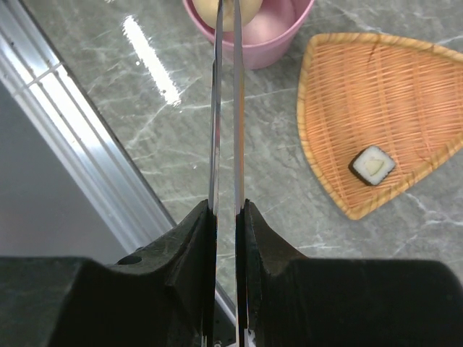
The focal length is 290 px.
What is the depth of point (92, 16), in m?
0.368
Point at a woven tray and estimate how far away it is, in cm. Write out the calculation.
Position in the image: (386, 92)
Opposite edges: (380, 35), (380, 205)
Apparent size = 205 - 35 = 170 px
Physical size: about 20.3 cm
Distance from the camera = focal length * physical size / apparent size = 290 * 20.3 / 170 = 34.6 cm
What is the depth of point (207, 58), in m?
0.370
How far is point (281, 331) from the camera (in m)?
0.043
